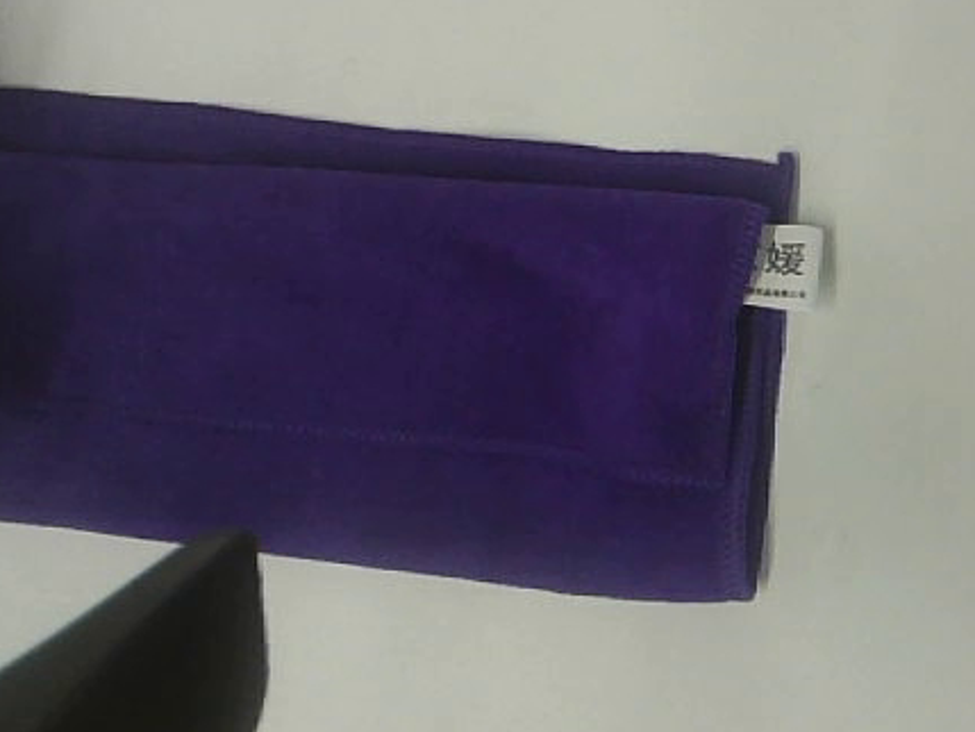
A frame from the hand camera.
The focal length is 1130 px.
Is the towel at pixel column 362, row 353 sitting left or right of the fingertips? left
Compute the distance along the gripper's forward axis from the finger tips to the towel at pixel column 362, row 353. about 201 mm
